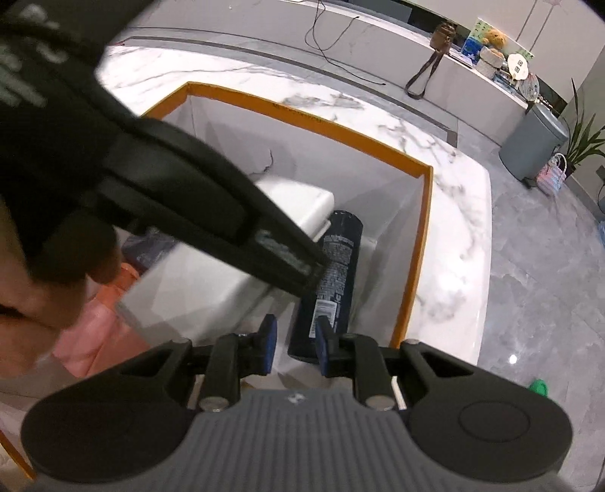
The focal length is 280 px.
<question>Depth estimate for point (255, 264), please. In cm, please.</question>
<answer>~9.4 cm.</answer>
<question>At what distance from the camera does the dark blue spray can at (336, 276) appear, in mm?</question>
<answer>~224 mm.</answer>
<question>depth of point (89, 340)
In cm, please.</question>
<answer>~16.1 cm.</answer>
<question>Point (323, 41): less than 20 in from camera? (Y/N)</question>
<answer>N.</answer>
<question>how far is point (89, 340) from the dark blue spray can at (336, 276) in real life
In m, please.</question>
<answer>~0.201 m.</answer>
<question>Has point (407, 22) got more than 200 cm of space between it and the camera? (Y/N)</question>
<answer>N.</answer>
